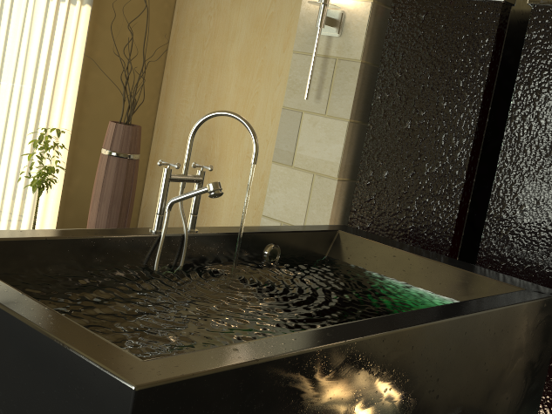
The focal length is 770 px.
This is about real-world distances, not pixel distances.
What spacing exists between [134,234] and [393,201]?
5.30ft

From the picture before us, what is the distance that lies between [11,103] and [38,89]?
0.21 m

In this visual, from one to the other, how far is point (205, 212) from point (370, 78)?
5.24 feet

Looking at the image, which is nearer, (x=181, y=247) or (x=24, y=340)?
(x=24, y=340)

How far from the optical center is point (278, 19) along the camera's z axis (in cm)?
470

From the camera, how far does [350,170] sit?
4.09 m

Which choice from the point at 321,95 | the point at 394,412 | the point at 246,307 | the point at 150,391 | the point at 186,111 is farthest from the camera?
the point at 186,111

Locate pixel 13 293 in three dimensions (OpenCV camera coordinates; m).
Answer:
(-0.59, 0.19, 1.75)

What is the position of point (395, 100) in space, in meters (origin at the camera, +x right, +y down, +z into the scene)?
(0.59, -0.53, 3.81)

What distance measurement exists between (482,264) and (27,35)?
9.44 ft

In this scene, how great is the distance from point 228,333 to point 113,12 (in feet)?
11.1

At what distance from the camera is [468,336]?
7.89ft

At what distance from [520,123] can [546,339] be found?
98 centimetres

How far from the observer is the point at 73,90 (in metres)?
4.81

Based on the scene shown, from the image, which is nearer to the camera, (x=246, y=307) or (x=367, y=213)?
(x=246, y=307)

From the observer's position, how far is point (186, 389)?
4.83 feet

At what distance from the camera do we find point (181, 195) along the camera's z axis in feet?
8.69

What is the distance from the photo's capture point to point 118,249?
2.54 meters

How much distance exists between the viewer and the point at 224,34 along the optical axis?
4.99 meters

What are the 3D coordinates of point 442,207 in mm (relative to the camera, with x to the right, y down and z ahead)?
(784, -1, 3649)

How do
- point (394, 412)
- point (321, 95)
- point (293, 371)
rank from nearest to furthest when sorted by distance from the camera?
point (293, 371), point (394, 412), point (321, 95)

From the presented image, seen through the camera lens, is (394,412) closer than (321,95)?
Yes

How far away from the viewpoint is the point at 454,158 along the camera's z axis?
11.8 feet
